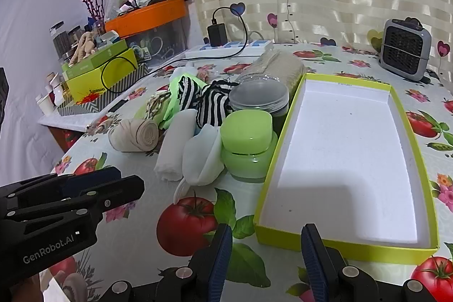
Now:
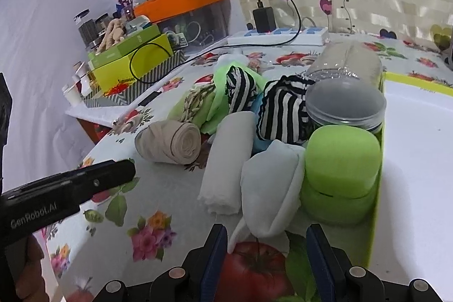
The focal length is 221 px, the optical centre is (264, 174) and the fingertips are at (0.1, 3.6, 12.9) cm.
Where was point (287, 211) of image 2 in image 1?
[210, 166]
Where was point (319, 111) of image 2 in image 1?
[238, 103]
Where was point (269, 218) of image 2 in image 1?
[198, 171]
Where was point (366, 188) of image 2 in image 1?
[260, 146]
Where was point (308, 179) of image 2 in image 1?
[223, 145]
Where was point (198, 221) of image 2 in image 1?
[155, 187]
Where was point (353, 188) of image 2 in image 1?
[250, 146]
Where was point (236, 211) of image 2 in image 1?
[180, 177]
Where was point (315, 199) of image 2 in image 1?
[230, 159]
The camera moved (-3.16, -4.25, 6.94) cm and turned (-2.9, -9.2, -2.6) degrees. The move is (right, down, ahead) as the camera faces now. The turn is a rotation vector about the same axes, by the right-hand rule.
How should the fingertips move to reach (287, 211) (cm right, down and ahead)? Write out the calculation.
Same point in image 1: (210, 166)
Lens distortion: small
Corrected for the turn = (210, 166) rotated by (2.9, 9.2, 2.6) degrees = (247, 154)
Parallax in y = 154 - 211 = -57 px
Pixels from centre = 154 - 174 = -20 px
Depth = (focal length · move down - pixels from centre · move ahead) / parallax = (221 · (-4.25) - (-20) · 6.94) / (-57) = (-939.25 - (-138.8)) / (-57) = -800.45 / (-57) = 14.0 cm
Right of the camera = (x - centre x) · depth / focal length = (287 - 264) · 14.0 / 221 = 1.5 cm
Down from the camera = (y - centre y) · depth / focal length = (211 - 174) · 14.0 / 221 = 2.3 cm
From the fingertips = (right, down, depth) - fingertips = (1.5, 2.3, 14.0) - (0.1, 3.6, 12.9) = (1.4, -1.3, 1.1) cm
Is that point where the fingertips would close? maybe
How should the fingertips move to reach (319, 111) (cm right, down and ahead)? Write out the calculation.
Same point in image 1: (238, 103)
Lens distortion: too large to triangulate
Depth by eye ≈ 15.9 cm
Right of the camera ≈ 4.1 cm
Down from the camera ≈ -4.8 cm
From the fingertips = (right, down, depth) - fingertips = (4.1, -4.8, 15.9) - (0.1, 3.6, 12.9) = (4.0, -8.4, 3.0) cm
Is that point where the fingertips would close? no
